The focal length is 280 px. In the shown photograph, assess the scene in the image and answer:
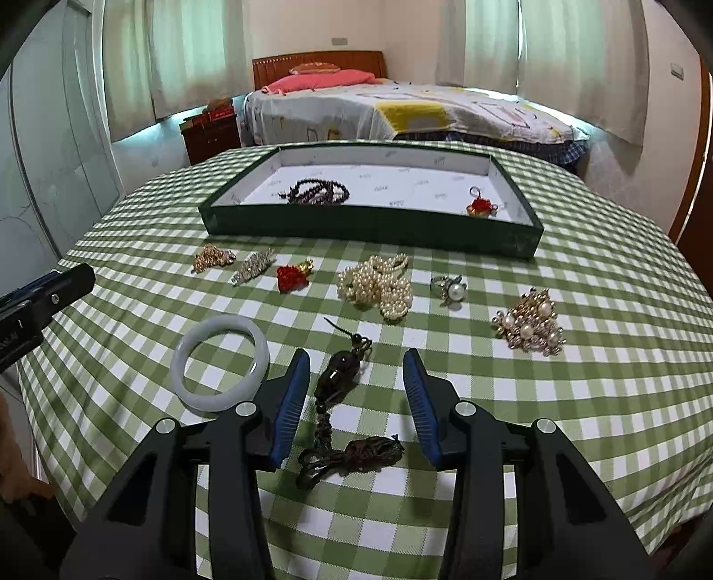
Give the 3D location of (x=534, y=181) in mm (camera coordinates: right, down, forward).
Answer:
(292, -177, 361)

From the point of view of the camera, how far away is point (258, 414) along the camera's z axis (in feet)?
0.239

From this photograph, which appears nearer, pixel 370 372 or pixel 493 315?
pixel 370 372

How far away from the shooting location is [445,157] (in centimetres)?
35.5

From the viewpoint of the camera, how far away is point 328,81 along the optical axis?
1.716m

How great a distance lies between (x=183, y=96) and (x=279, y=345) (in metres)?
2.565

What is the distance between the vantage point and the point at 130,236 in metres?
0.301

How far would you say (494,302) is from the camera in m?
0.185

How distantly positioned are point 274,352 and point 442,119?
0.749 meters

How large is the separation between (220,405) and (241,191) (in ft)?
0.910

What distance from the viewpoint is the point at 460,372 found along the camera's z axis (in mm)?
147

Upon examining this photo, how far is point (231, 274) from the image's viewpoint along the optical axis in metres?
0.220

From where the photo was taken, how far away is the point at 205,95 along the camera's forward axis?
1657mm

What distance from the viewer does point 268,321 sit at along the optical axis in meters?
0.181

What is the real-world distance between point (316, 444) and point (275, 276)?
5.36 inches

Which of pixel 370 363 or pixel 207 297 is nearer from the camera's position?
pixel 370 363

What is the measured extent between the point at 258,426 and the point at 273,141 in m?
1.663

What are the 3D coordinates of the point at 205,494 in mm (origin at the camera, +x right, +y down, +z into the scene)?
(-76, 104, 95)

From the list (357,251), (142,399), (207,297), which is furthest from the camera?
(357,251)

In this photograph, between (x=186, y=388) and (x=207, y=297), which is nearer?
(x=186, y=388)

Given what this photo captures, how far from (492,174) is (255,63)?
2528 millimetres

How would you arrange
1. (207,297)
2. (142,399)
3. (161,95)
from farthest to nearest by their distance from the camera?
(161,95), (207,297), (142,399)

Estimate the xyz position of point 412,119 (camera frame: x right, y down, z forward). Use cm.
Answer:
(14.5, -43.8, 60.7)
